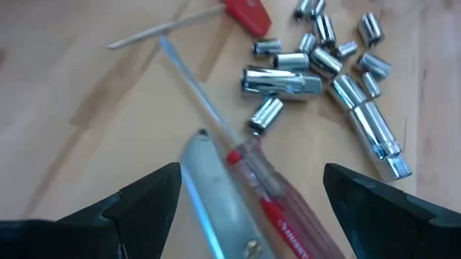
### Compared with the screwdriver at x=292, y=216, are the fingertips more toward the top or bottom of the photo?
top

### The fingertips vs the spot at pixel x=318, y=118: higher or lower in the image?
lower

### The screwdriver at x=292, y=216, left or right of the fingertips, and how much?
2.5 cm to the right

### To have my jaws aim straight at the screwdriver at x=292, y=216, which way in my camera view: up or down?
down

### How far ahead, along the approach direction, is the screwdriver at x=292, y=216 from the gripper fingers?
1.4 cm

